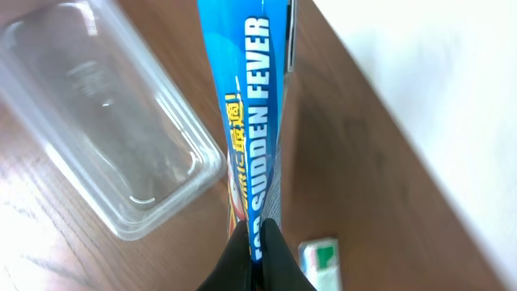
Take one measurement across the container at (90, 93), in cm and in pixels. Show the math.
Physical size: about 17.9 cm
Edges: (46, 150), (160, 67)
Size in pixels = sqrt((160 - 46)^2 + (150 - 67)^2) = 141 px
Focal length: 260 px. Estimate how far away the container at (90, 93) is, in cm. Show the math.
Depth = focal length * physical size / size in pixels = 260 * 17.9 / 141 = 33.0 cm
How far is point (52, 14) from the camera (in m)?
0.341
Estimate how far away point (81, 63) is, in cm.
34.5
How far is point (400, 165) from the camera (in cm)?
49.0
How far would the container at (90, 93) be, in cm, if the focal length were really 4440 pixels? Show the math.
Depth = focal length * physical size / size in pixels = 4440 * 17.9 / 141 = 563.7 cm
